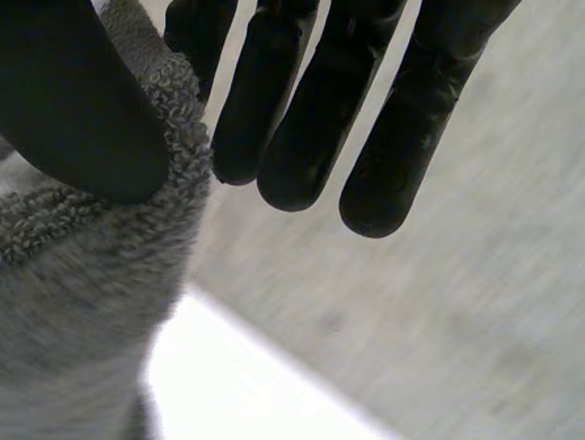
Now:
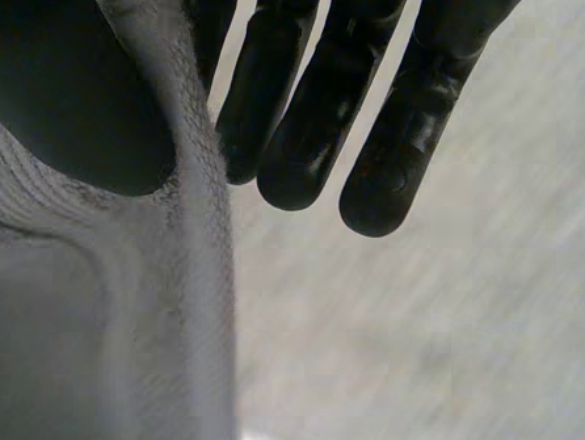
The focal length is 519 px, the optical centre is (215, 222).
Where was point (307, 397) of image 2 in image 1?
[382, 358]
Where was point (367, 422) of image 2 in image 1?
[434, 395]
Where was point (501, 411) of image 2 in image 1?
[566, 420]
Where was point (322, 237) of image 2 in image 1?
[441, 217]
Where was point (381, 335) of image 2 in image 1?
[471, 323]
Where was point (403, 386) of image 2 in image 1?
[478, 373]
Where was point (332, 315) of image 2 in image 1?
[429, 293]
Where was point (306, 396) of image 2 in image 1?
[382, 357]
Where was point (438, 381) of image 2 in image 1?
[514, 378]
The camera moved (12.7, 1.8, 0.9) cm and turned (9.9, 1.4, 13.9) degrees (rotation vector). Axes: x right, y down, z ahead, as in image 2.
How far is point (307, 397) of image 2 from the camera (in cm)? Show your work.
Match in image 1: (382, 358)
Lens distortion: small
With the camera's turn undone = (382, 358) rotated by (-9.9, -1.4, -13.9) degrees = (417, 411)
Disparity in x = 417 - 307 = 110 px
Pixels from centre = 417 - 215 = 202 px
Depth = (focal length * move right - pixels from centre * move ahead) / disparity = (519 * 12.7 - 202 * 0.9) / 110 = (6591.3 - 181.8) / 110 = 6409.5 / 110 = 58.3 cm
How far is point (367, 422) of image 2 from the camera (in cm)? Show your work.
Match in image 1: (434, 395)
Lens distortion: small
With the camera's turn undone = (434, 395) rotated by (-9.9, -1.4, -13.9) degrees = (481, 437)
Disparity in x = 481 - 367 = 114 px
Pixels from centre = 481 - 215 = 266 px
Depth = (focal length * move right - pixels from centre * move ahead) / disparity = (519 * 12.7 - 266 * 0.9) / 114 = (6591.3 - 239.4) / 114 = 6351.9 / 114 = 55.7 cm
